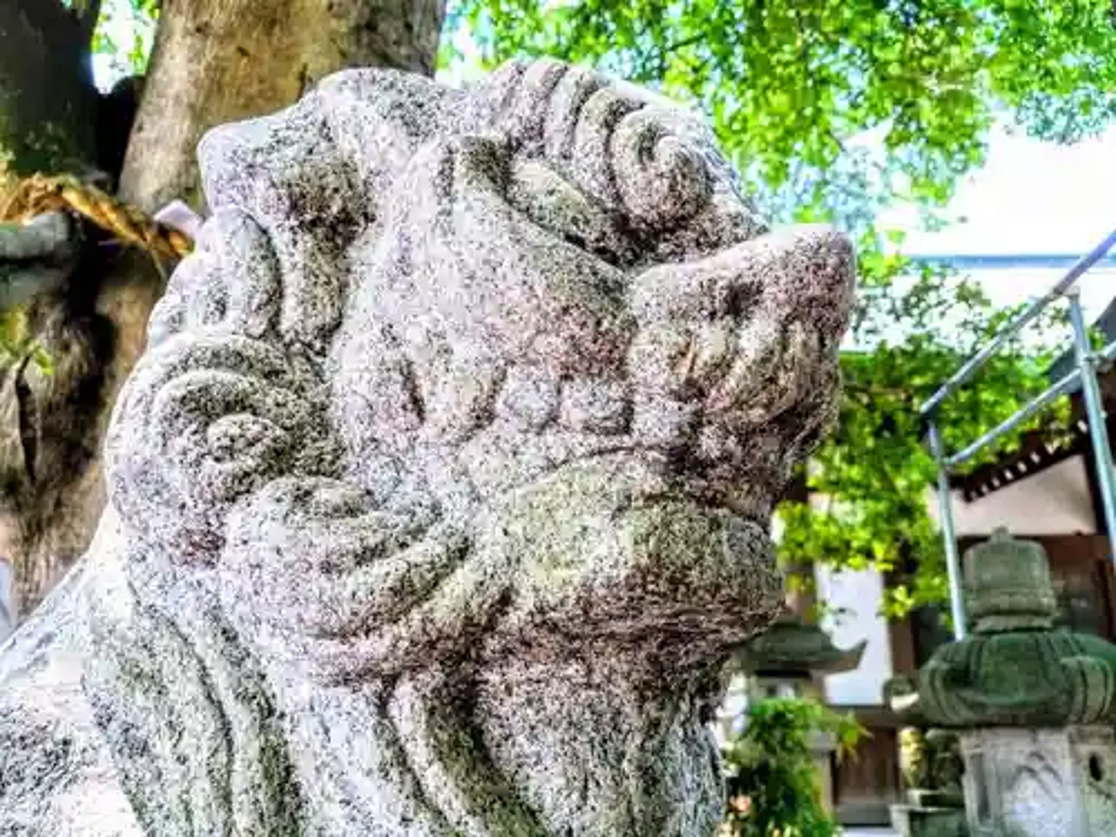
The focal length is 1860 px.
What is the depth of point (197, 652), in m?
1.001
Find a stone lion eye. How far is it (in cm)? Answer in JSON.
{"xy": [570, 213], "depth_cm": 100.2}
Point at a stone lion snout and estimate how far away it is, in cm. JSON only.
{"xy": [746, 326], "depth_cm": 97.9}
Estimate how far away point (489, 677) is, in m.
0.983
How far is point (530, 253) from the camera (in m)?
0.983
